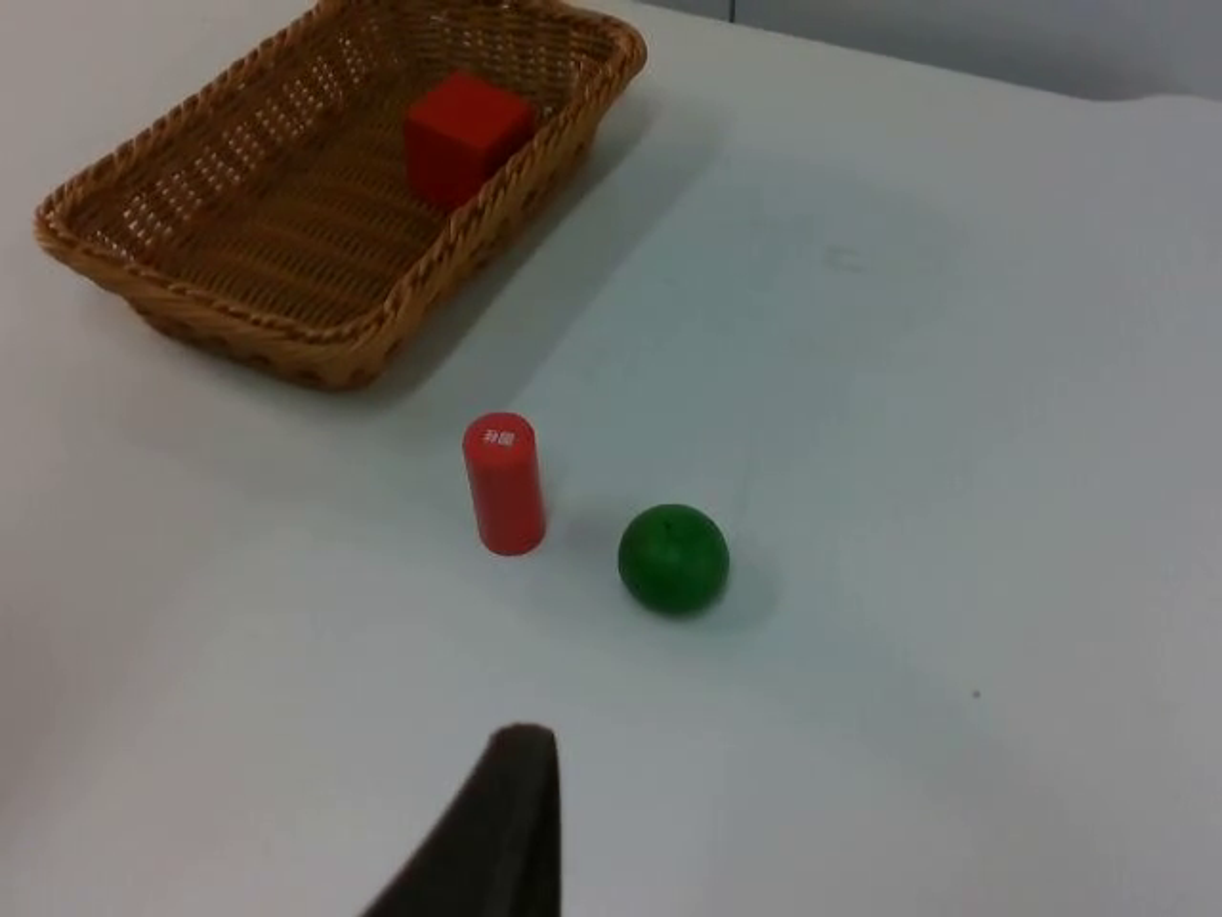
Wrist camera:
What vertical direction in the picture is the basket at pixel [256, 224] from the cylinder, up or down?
up
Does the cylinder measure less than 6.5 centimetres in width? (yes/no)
yes
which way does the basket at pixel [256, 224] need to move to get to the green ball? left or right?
right
